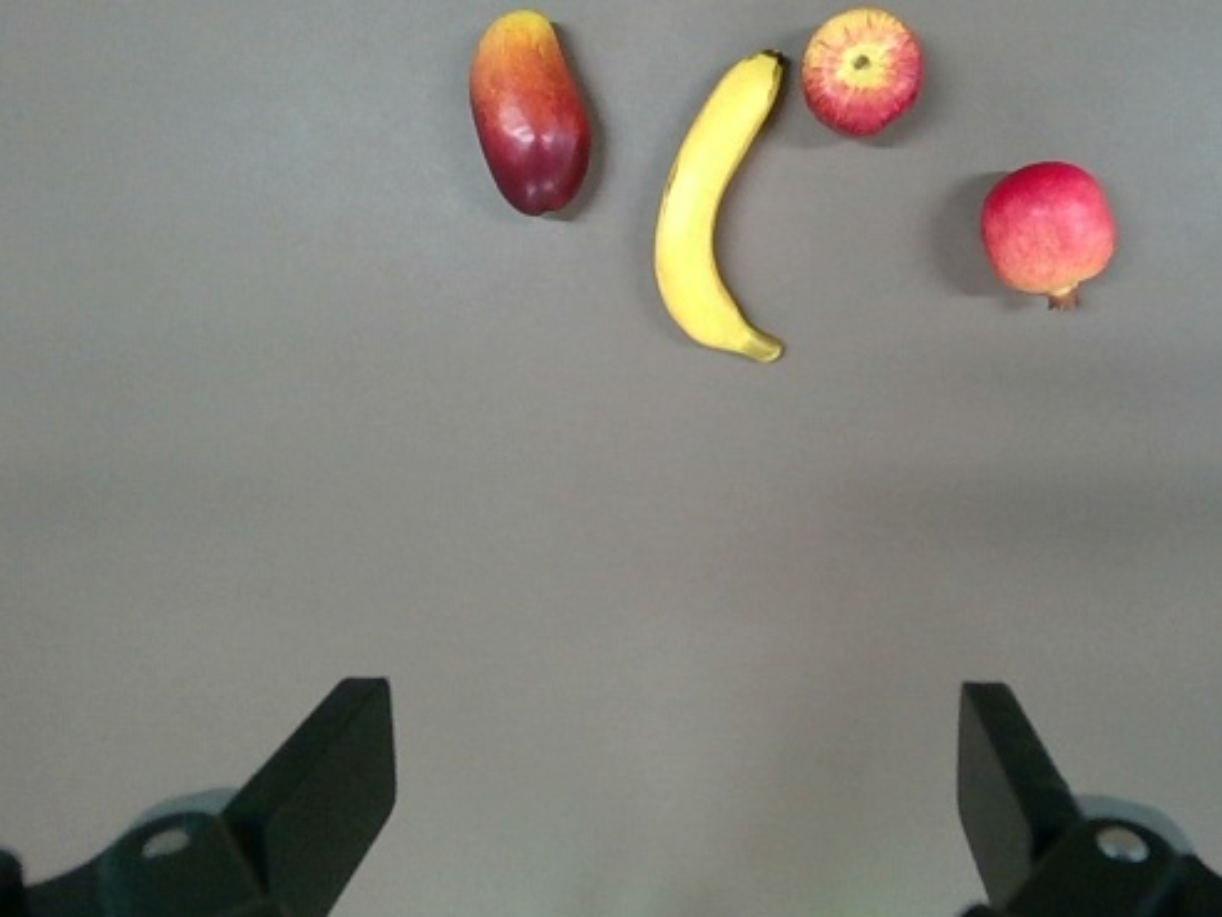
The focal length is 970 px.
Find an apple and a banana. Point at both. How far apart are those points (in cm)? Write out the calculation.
Apple: at (863, 53), depth ≈ 54.2 cm
Banana: at (696, 296), depth ≈ 59.9 cm
Offset across the image ≈ 16.4 cm
Depth offset = 59.9 - 54.2 = 5.7 cm
Total distance = √(offset across the image² + depth offset²) = √(16.4² + 5.7²) = 17.4 cm
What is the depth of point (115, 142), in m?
0.64
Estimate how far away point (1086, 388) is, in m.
0.62
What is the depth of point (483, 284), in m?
0.64
